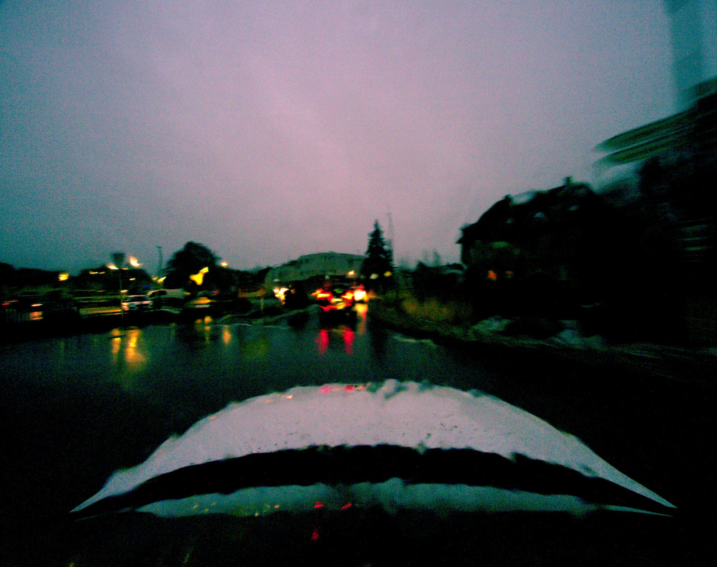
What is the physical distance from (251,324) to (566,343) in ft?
36.2

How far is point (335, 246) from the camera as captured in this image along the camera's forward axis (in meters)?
42.0

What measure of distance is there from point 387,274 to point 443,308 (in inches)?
771

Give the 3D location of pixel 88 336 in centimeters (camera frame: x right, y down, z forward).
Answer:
(-1370, 268, 1337)

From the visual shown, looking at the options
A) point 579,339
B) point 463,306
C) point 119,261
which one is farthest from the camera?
point 119,261

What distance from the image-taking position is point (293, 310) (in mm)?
16441

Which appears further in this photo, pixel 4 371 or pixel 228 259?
pixel 228 259

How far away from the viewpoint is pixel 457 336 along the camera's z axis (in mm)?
6887

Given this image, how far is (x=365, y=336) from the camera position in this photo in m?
7.94

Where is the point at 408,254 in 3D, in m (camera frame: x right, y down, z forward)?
(4.80, -2.90, 28.63)

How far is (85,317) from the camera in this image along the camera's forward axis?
13691mm

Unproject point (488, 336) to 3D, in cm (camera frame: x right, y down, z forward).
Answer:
(310, 135, 667)

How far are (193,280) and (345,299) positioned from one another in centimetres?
7306

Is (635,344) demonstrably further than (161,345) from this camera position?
No

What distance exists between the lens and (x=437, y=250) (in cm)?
2227

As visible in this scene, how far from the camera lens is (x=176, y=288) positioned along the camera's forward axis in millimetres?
43079

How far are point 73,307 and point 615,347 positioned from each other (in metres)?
22.4

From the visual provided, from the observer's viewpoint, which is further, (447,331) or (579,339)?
(447,331)

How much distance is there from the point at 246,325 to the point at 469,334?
8790 mm

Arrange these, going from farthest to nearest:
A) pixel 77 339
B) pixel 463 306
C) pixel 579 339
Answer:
pixel 77 339, pixel 463 306, pixel 579 339

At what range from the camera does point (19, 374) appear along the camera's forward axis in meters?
5.22

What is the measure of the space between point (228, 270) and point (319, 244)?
2897 centimetres

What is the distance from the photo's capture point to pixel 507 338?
20.9ft
